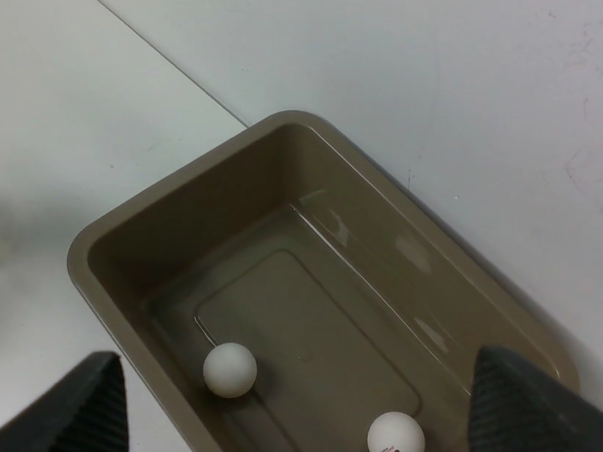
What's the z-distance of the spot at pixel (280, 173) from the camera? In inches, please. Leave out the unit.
22.5
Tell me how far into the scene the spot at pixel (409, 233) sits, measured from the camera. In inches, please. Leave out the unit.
19.7
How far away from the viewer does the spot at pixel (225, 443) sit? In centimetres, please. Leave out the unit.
45.7
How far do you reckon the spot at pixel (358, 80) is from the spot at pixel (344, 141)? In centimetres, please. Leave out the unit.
6.2
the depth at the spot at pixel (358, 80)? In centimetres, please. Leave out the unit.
48.0
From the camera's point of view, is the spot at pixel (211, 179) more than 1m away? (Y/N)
N
